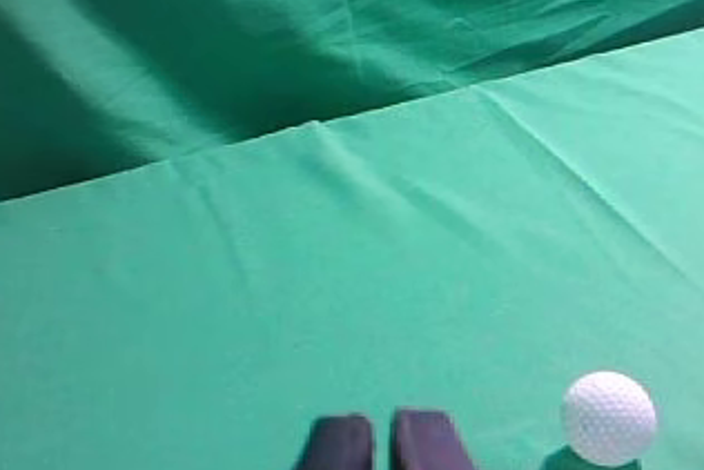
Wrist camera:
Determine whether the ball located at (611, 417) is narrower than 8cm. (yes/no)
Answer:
yes
